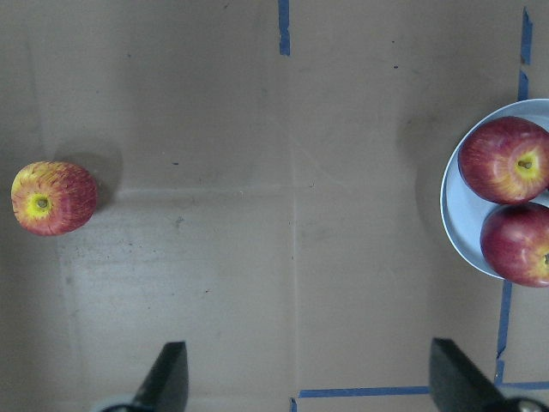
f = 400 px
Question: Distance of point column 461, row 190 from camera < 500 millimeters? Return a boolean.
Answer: True

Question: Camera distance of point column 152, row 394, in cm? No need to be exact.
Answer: 11 centimeters

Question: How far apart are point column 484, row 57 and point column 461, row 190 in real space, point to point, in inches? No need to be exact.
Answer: 5 inches

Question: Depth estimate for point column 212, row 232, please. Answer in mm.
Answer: 420 millimeters

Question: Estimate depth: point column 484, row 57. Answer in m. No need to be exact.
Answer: 0.39 meters

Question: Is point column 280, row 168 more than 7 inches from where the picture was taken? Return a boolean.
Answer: True

